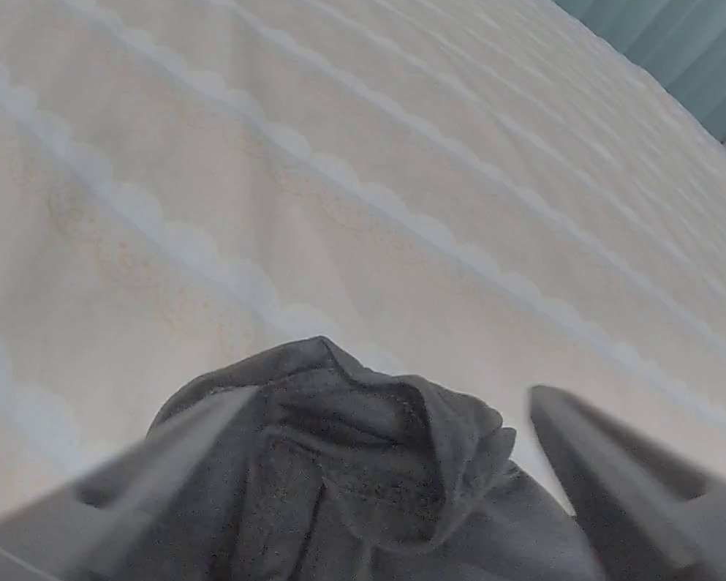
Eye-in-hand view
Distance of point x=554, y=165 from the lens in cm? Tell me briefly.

It's 26 centimetres away.

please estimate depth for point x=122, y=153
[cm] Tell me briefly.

14 centimetres or so.

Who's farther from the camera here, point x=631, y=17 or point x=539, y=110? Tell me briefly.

I think point x=631, y=17.

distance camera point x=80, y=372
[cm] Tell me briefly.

That's 11 centimetres.

